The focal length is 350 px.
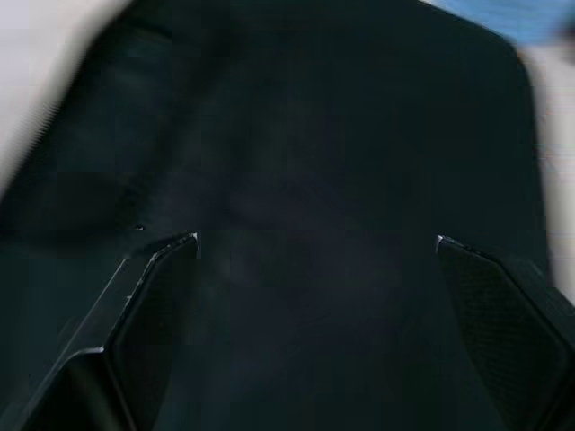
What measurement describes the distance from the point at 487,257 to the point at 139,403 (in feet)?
0.26

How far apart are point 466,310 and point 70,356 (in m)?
0.09

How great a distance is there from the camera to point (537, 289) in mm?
68

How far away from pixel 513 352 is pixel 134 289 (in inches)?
2.93

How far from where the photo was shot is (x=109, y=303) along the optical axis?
63 millimetres

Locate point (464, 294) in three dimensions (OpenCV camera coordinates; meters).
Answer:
(0.045, 0.021, 0.089)

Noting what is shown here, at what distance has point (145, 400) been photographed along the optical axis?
0.07 m

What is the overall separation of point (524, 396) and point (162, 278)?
0.07 metres

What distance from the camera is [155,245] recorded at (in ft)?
0.26

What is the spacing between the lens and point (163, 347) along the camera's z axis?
0.07 m

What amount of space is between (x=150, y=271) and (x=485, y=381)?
3.08 inches

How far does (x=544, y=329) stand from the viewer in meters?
0.06

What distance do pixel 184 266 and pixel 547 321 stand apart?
0.259ft

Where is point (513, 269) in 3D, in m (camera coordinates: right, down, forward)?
(0.048, 0.012, 0.074)

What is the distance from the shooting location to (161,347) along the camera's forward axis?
7.3 cm

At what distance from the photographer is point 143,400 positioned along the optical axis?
0.07 m

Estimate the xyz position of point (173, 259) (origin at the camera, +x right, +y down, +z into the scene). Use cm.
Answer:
(-2.7, 1.1, 8.3)

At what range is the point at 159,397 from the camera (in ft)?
0.24
